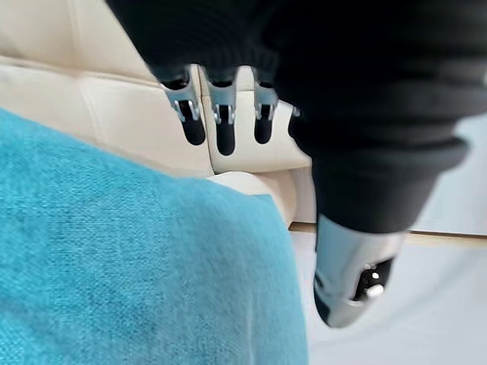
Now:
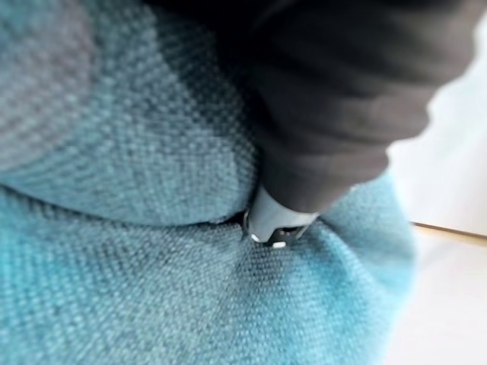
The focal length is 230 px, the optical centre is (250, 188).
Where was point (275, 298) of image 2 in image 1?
out of view
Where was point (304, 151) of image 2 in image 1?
moved
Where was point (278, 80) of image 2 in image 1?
moved
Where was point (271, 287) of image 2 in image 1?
out of view
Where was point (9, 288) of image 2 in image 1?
out of view
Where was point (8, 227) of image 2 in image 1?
out of view
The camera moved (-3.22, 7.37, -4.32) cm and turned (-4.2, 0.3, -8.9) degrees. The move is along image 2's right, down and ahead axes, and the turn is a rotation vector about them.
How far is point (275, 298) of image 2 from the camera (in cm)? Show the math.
Match in image 1: out of view, so can't triangulate
Estimated depth: about 9.0 cm
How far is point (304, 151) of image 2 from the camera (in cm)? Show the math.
Match in image 1: it moved, so can't triangulate
Estimated depth: about 6.1 cm
